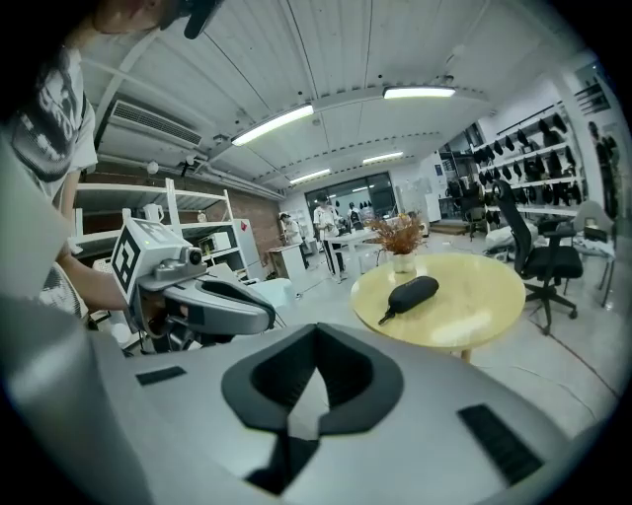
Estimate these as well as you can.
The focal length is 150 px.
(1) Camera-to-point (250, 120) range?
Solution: 1.74 m
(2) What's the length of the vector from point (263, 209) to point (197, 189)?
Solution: 2.30 m
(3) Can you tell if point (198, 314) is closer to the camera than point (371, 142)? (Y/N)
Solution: Y
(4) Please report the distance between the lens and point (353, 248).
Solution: 1.70 m
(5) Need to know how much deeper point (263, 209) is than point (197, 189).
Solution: 2.23 m
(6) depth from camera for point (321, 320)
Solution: 1.60 m
